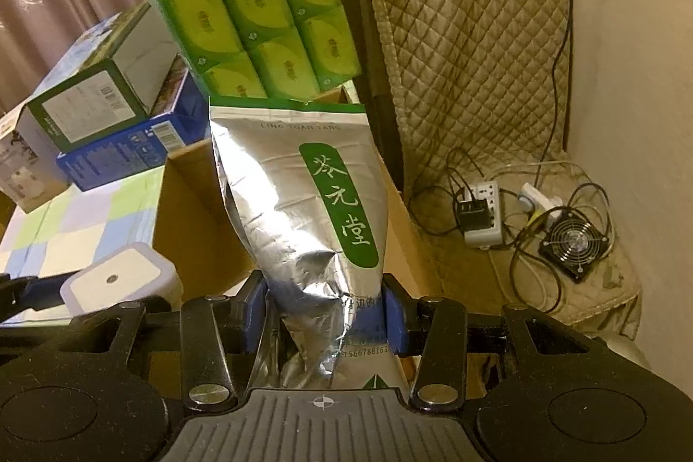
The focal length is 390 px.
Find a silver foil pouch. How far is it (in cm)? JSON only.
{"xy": [303, 203], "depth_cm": 12.8}
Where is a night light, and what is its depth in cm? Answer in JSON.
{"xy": [118, 279], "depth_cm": 18.7}
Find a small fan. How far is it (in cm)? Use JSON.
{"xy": [574, 245], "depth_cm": 61.1}
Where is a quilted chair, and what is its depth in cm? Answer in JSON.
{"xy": [470, 52], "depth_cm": 64.6}
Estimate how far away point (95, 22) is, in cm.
127.5
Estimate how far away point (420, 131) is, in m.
0.73
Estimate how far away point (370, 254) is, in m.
0.12
